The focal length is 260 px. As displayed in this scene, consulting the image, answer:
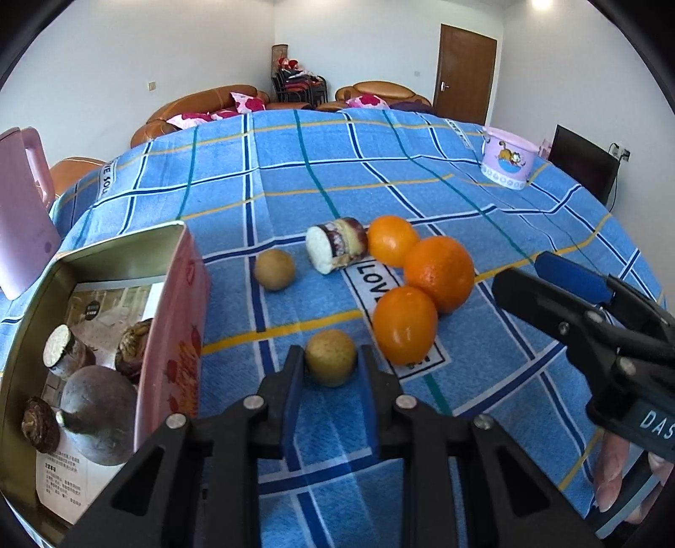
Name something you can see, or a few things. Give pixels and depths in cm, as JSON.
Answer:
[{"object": "small round tan fruit", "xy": [331, 363], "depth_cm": 11.1}, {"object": "open pink tin", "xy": [177, 337], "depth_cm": 10.5}]

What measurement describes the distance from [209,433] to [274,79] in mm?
4337

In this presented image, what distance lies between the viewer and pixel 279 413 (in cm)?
7.5

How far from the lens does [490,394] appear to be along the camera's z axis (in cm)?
11.4

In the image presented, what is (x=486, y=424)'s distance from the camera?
0.061m

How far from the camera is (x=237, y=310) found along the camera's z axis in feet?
0.498

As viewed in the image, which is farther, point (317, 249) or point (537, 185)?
point (537, 185)

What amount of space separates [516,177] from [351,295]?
1.207 ft

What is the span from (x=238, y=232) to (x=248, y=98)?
3105mm

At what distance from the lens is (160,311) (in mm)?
94

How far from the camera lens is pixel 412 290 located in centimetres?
12.9

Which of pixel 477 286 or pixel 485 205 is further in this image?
pixel 485 205

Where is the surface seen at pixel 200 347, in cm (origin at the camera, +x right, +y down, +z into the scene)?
(-7.3, 3.3, 13.0)

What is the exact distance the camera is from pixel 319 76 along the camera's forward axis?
301.1cm

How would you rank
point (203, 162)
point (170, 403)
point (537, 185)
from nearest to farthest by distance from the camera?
point (170, 403) < point (203, 162) < point (537, 185)

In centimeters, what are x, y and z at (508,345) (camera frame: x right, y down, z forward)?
(11.7, 3.7, 13.6)

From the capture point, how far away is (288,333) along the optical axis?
141mm

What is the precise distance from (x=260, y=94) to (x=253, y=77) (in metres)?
0.443
